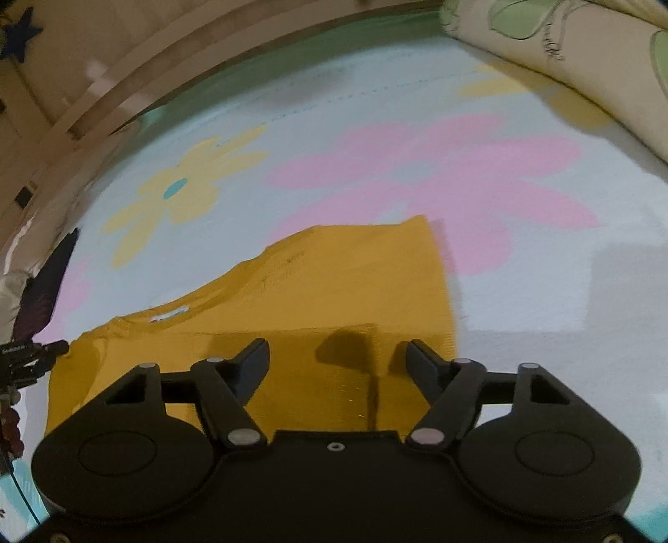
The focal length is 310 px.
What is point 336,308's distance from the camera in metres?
0.191

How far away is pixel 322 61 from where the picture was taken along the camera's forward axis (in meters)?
0.535

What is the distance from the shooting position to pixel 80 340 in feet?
0.880

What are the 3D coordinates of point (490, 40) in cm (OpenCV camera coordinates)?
(20.5, -32.1, 29.7)

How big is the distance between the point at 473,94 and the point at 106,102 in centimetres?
109.1

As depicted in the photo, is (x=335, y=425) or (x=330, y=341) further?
(x=330, y=341)

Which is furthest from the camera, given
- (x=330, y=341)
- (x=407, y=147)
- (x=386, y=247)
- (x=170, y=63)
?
(x=170, y=63)

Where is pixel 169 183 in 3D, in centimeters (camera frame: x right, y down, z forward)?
(-26.9, -14.6, 42.6)

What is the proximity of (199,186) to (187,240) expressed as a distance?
0.343 ft

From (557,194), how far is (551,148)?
0.066m

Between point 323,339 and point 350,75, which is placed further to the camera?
point 350,75

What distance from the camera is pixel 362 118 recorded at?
34.0cm

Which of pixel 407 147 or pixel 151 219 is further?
pixel 151 219

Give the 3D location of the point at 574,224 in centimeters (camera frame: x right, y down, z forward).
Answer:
(16.9, -3.7, 17.7)

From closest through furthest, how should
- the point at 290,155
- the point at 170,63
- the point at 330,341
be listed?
the point at 330,341
the point at 290,155
the point at 170,63

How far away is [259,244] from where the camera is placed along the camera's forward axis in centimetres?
26.6

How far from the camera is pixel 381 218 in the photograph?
0.777 feet

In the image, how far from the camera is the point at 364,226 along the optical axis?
8.99 inches

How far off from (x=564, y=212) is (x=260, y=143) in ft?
1.192

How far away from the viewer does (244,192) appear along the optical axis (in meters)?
0.324

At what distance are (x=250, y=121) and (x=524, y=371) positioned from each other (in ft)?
1.651

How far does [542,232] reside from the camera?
18.3 centimetres

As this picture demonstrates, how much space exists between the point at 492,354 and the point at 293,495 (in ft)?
0.473
